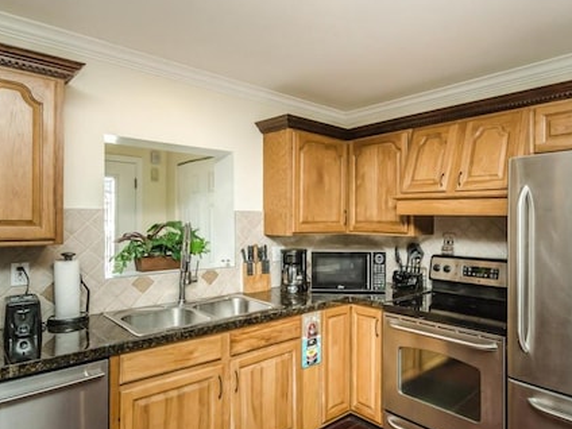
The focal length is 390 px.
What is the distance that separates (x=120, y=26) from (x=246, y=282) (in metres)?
1.70

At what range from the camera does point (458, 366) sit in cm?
199

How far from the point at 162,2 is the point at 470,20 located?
144 cm

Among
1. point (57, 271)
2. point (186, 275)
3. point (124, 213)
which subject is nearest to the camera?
point (57, 271)

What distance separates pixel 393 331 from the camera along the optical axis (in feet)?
7.61

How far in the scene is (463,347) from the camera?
6.34 feet

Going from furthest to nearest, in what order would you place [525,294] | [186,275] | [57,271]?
[186,275] → [57,271] → [525,294]

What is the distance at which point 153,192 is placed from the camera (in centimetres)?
411

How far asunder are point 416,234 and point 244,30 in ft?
5.60

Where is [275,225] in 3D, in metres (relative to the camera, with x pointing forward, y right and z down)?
(2.92, -0.06, 0.09)

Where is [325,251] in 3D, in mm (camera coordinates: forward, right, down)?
(2882, 308, 280)

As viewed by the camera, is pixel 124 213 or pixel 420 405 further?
pixel 124 213

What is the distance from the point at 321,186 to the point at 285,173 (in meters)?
0.31

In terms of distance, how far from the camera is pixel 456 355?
197 cm

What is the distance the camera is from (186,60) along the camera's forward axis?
8.29 ft

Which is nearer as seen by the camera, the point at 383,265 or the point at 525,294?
the point at 525,294

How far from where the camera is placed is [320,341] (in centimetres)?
249

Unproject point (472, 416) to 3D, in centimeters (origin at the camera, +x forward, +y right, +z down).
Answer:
(191, 99, 107)

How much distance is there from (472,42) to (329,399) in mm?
2351

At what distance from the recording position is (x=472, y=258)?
8.42 ft

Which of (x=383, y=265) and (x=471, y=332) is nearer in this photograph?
(x=471, y=332)

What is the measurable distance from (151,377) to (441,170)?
6.51 feet

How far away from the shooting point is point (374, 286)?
2738 mm
